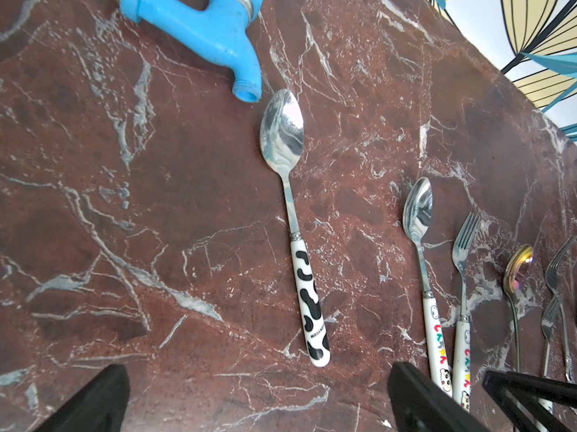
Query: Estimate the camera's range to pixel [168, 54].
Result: 18 cm.
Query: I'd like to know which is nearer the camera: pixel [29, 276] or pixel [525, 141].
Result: Pixel [29, 276].
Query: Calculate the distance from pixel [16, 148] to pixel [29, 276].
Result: 6 cm.
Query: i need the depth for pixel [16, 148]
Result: 13 cm.
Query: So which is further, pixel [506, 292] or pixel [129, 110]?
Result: Pixel [506, 292].
